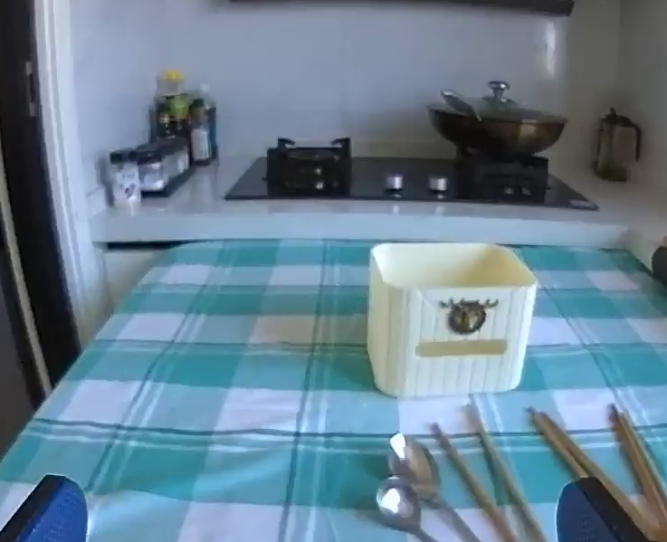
How far away does point column 237, row 205 sit from the point where this was shot?
A. 1.03 metres
B. 1.57 metres
A. 1.03 metres
Compute the depth of point column 179, row 147 in camera coordinates.
A. 1.23 metres
B. 2.25 metres
A. 1.23 metres
I need to know: is point column 586, row 4 over 2.2 metres from the camera?
A. No
B. Yes
A. No
What distance is point column 654, row 104 from the camera at?
A. 1.20 metres
B. 0.65 metres
A. 1.20 metres
How far is point column 225, row 15 from me, looking through this camera?
A. 1.38 metres
B. 10.15 metres
C. 2.68 metres
D. 5.22 metres
A. 1.38 metres
Which is more close to camera, point column 586, row 188 or point column 101, row 360?
A. point column 101, row 360
B. point column 586, row 188
A. point column 101, row 360
Roughly how far is point column 225, row 15 from point column 654, row 104 in the actual scene?
A. 1.13 metres
B. 1.99 metres
A. 1.13 metres
